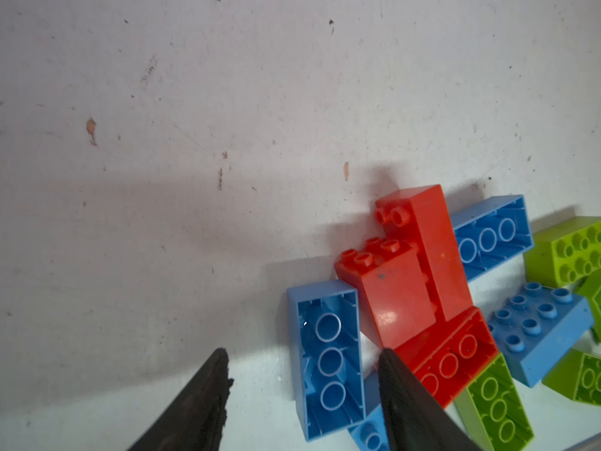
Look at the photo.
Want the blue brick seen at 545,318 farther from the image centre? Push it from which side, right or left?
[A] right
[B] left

B

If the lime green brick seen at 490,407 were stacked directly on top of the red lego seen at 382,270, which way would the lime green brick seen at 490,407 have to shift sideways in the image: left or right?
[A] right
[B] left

B

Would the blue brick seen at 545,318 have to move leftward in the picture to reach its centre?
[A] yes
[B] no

A

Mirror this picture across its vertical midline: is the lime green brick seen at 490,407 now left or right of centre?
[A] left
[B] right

A

